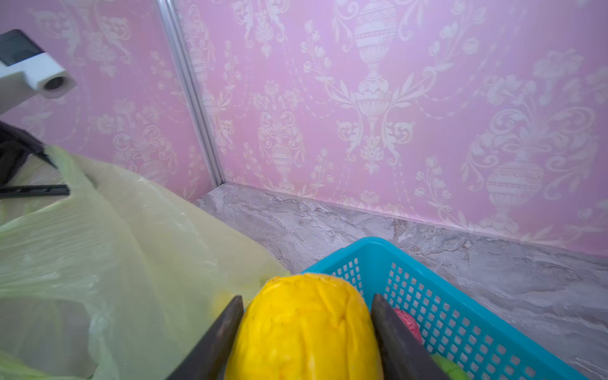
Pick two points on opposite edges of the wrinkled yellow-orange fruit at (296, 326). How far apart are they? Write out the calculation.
Physical size ≈ 4.8 cm
Endpoints: (239, 326), (373, 326)
Size in pixels = 373 − 239 = 134 px
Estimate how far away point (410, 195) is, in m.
0.528
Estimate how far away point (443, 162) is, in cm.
46.3
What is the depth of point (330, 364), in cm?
6.2
